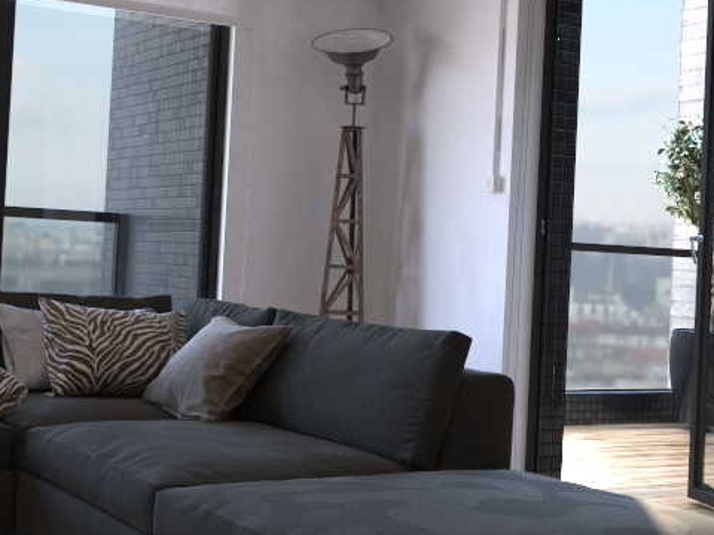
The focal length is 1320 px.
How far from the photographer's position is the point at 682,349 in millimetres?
7637

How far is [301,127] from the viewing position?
5557 mm

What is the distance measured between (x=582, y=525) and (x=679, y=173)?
6.41m

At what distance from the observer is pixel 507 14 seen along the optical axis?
4.95 metres

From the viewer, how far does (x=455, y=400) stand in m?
3.32

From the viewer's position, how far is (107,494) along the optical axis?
3.12 meters

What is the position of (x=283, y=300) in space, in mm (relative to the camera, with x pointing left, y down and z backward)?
(308, 139, -5537)

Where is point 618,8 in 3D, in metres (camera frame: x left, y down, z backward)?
(-8.54, -8.49, -42.87)

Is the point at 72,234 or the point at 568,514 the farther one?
the point at 72,234

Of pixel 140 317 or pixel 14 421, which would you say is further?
pixel 140 317

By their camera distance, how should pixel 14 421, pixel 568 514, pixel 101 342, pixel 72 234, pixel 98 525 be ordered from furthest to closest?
pixel 72 234 > pixel 101 342 > pixel 14 421 > pixel 98 525 > pixel 568 514

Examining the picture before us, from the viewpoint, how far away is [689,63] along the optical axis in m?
8.53

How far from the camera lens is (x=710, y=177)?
5.20 meters

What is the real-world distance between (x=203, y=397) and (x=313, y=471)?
784 millimetres

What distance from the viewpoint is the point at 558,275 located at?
5028 millimetres

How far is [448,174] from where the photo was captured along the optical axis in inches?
206

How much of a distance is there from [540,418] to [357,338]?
1571 mm

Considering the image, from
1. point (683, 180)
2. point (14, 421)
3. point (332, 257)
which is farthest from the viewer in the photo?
point (683, 180)

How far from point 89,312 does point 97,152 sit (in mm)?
1090

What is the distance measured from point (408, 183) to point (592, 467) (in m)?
1.64

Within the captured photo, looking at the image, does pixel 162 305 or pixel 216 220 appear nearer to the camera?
pixel 162 305

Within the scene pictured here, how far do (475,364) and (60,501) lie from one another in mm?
2045

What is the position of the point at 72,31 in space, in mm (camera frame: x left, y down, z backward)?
(1110, -919, -5117)
